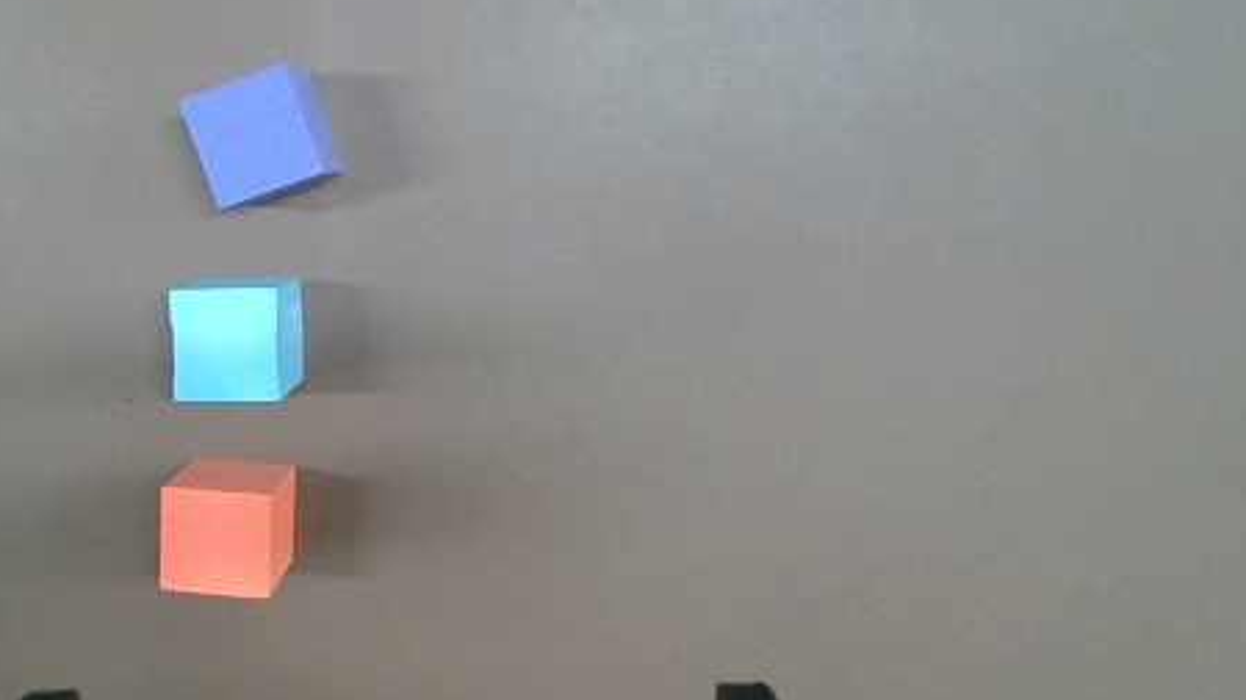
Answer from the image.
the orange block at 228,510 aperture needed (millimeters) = 72
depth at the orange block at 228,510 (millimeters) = 593
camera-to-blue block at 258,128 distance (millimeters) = 552
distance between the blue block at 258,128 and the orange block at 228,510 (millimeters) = 210
